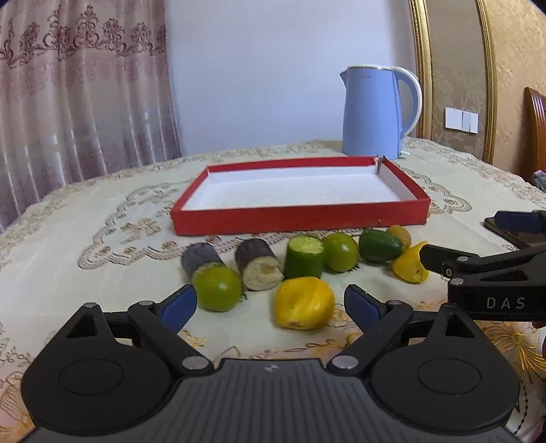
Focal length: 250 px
Measured point to point, the surface at (422,80) and the surface at (250,279) are 105.0 cm apart.
In this image, the depth of the surface at (422,80) is roughly 76.4 cm.
Along the camera's viewing axis, the surface at (150,241) is 28.5 cm out.
By my estimate, the surface at (450,259) is 12.7 cm from the camera.
The scene depth at the surface at (386,73) is 45.8 cm.
Between the surface at (250,279) and the surface at (200,43), the one more in the foreground is the surface at (250,279).
